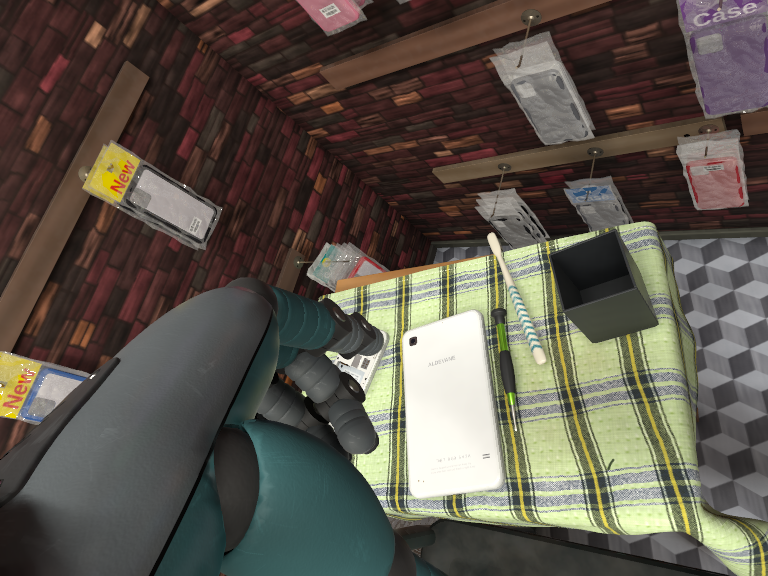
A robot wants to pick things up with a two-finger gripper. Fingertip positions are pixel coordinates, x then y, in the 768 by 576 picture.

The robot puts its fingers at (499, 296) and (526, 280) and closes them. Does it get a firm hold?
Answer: Yes

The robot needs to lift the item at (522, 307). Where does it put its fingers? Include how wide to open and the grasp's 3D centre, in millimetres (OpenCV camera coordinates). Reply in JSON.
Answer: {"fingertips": [[502, 300], [529, 286]], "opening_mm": 33, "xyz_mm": [145, 6, 561]}

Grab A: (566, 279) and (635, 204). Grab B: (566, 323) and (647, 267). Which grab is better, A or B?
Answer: B

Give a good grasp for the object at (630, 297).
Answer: [[555, 299], [649, 268]]

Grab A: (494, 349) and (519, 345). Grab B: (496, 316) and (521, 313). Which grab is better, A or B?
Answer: A

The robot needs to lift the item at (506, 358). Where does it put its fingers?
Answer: [[495, 361], [521, 358]]

